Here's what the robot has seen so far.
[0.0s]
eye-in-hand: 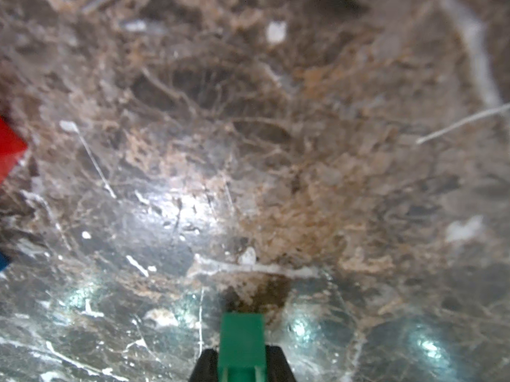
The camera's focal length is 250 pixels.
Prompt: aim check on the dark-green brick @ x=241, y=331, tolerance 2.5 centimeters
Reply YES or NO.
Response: YES

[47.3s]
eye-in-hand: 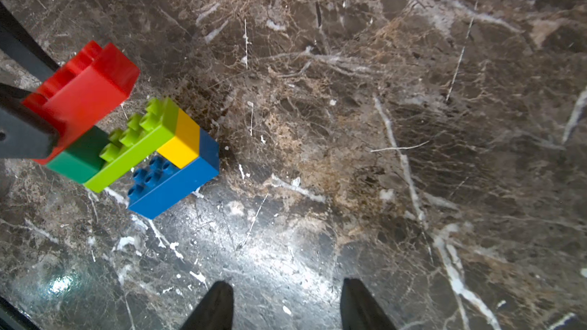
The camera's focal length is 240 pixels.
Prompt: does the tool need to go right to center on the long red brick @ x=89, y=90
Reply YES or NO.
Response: NO

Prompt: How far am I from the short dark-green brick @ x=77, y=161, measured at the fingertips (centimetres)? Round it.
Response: Something like 13 centimeters.

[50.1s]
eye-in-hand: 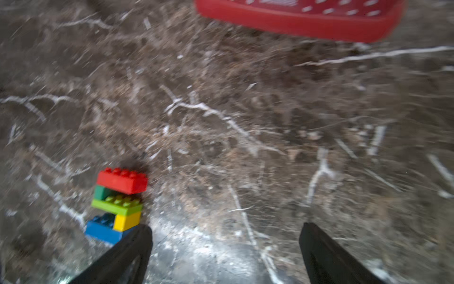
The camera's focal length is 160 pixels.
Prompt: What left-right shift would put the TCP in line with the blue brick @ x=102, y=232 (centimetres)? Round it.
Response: I'd say 18 centimeters left.

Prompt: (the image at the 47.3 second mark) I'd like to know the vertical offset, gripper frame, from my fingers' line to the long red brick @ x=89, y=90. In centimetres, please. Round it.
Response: 6 centimeters up relative to the gripper axis.

